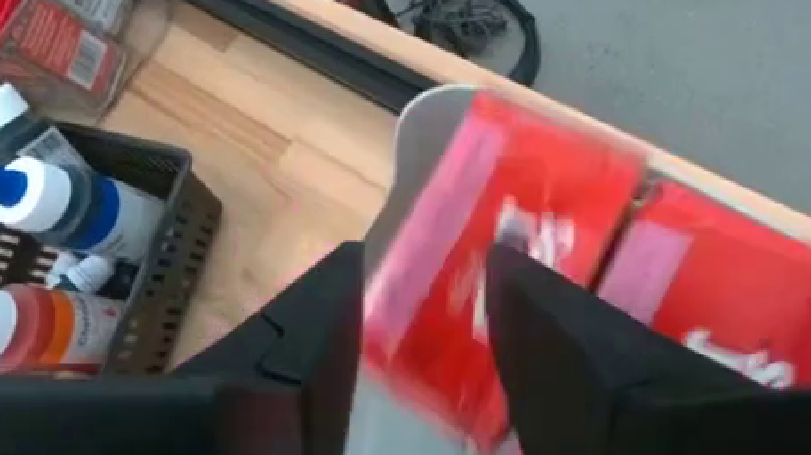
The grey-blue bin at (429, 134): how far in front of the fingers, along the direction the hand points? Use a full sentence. To be level with the grey-blue bin at (429, 134), the gripper must still advance 91 millimeters.
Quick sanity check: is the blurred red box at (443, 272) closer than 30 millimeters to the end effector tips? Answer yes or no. yes
